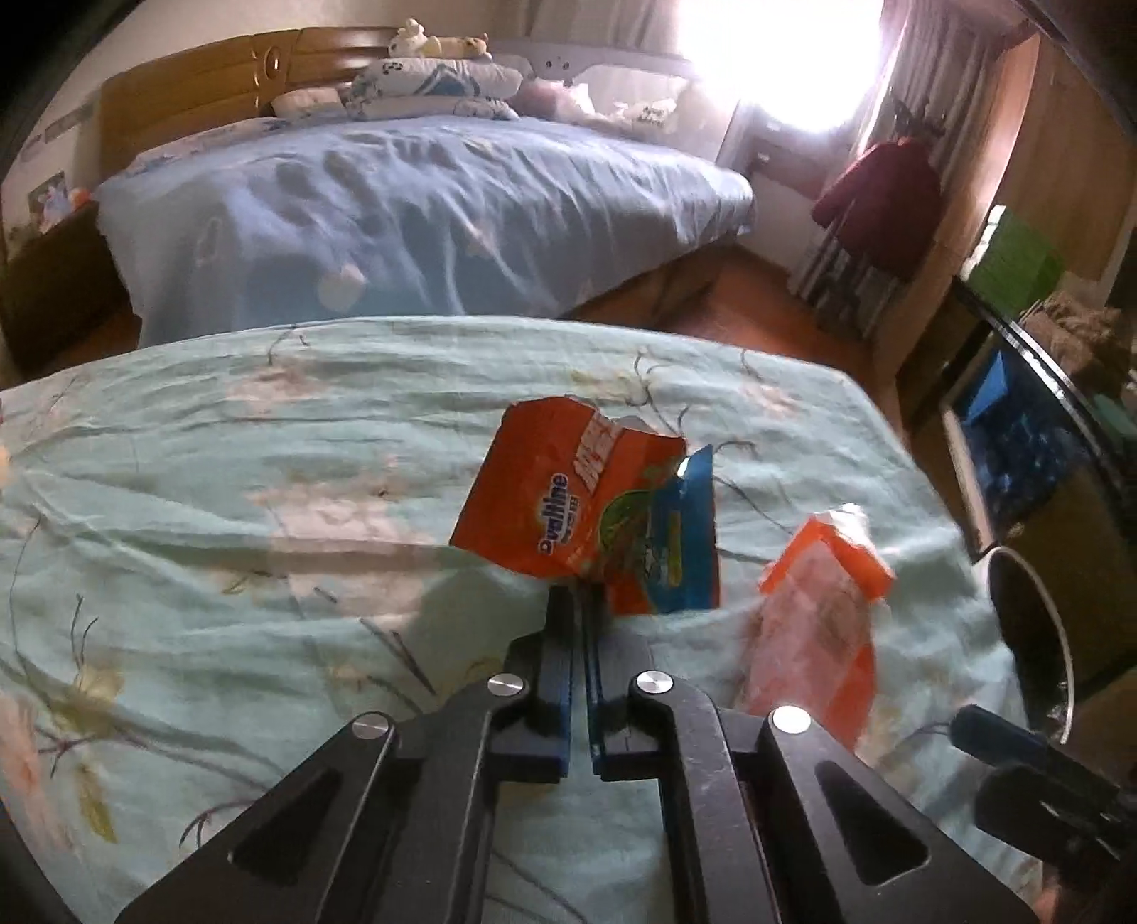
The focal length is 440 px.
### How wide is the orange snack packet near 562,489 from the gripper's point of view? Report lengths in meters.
Looks like 0.040 meters.

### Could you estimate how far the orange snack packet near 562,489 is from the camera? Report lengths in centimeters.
Maybe 10.0 centimeters.

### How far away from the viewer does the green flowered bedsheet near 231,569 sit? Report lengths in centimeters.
Roughly 9.7 centimeters from the viewpoint.

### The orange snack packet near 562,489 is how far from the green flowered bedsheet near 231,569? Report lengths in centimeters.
Just about 10.0 centimeters.

